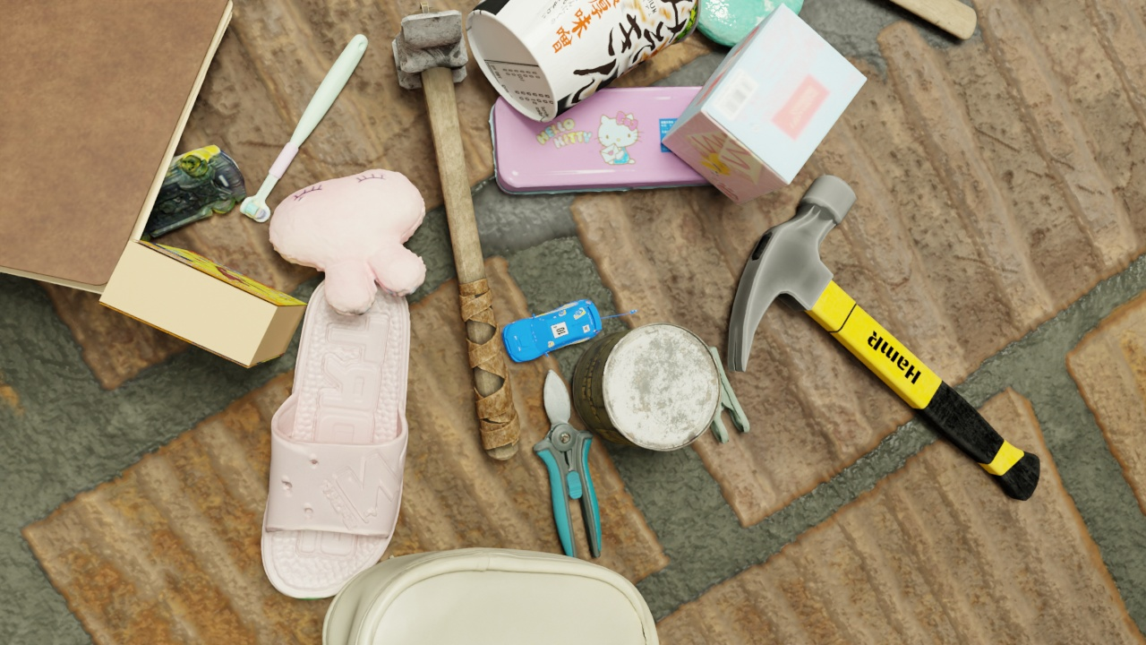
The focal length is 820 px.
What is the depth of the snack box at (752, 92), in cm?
57.3
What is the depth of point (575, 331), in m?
0.589
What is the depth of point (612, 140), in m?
0.608
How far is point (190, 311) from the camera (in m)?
0.512
